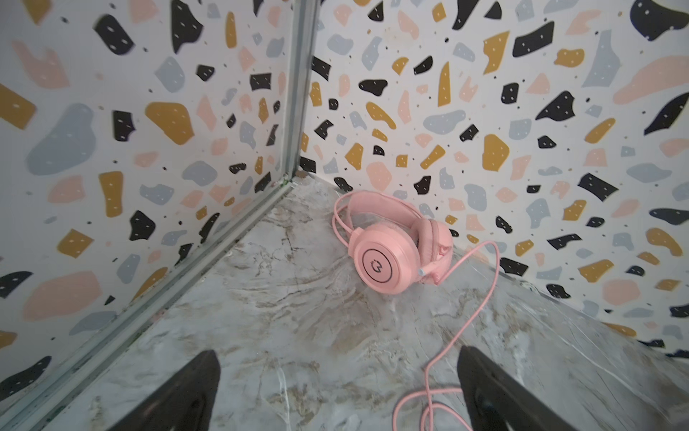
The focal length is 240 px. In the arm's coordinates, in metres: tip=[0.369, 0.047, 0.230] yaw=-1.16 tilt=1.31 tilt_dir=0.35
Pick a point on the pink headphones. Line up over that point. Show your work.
Pink headphones: pixel (398, 258)
Spot straight below the gripper: below the picture
Gap right in the picture ~ 0.115 m
Gap up in the picture ~ 0.179 m
Picture right, in the arm's axes = (cos(yaw), sin(yaw)) = (cos(-1.16), sin(-1.16)) = (0.399, -0.917)
Picture up, in the arm's axes = (-sin(yaw), cos(yaw)) = (0.917, 0.399)
Move = gap right * picture right + gap up * picture up = 0.115 * (0.399, -0.917) + 0.179 * (0.917, 0.399) = (0.210, -0.034) m
Goal = tip + move = (0.369, 0.047) + (0.210, -0.034) = (0.579, 0.013) m
Length of the move = sqrt(0.210**2 + (-0.034)**2) = 0.213 m
Lined up to begin with (within 0.02 m)? 0.213 >= 0.02, so no
